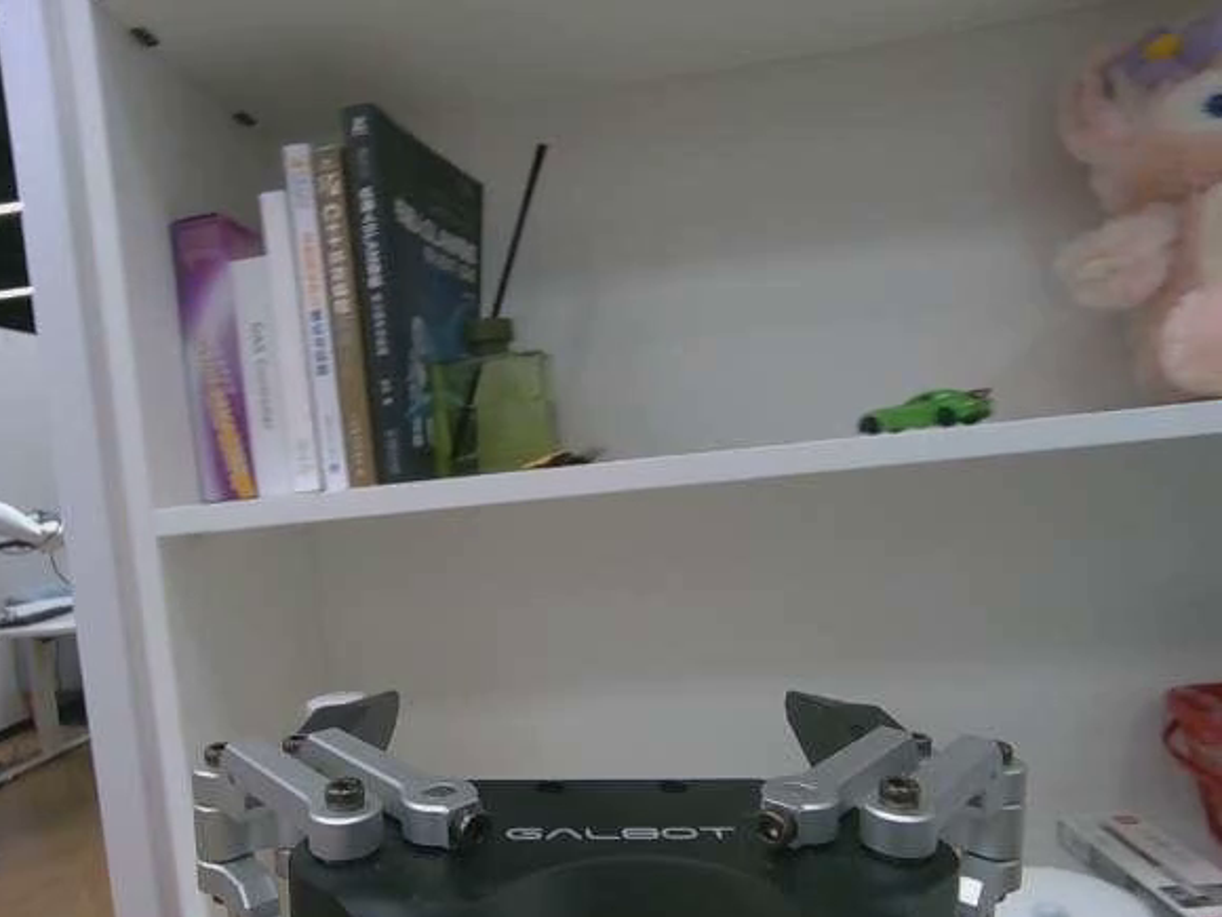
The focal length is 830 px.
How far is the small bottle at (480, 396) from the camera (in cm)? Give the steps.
Physical span ≈ 8.9 cm
Edges: (433, 400), (551, 391)
Span in pixels = √((551 − 433)² + (400 − 391)²) = 118 px
Depth = focal length × physical span ÷ span in pixels = 830 × 8.9 ÷ 118 = 62.6 cm
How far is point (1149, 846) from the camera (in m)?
0.606
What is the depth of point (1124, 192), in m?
0.589
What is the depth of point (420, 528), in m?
0.763
